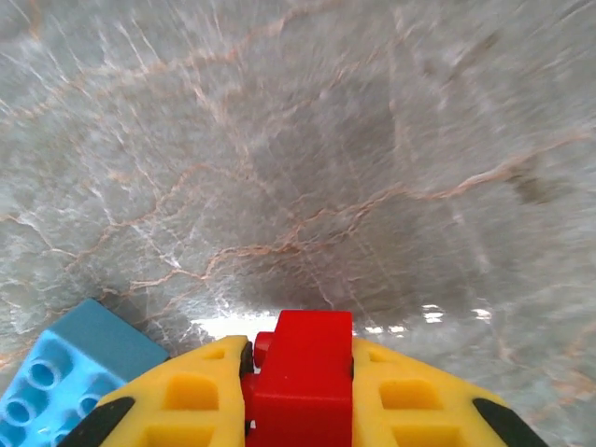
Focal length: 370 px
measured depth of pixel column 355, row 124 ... 4 inches
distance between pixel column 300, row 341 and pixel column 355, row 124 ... 2 inches
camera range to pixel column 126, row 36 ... 4 inches
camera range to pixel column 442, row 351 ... 4 inches
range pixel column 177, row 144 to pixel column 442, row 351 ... 4 inches
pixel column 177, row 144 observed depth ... 4 inches
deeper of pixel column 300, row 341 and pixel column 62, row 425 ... pixel column 62, row 425
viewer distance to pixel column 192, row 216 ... 4 inches
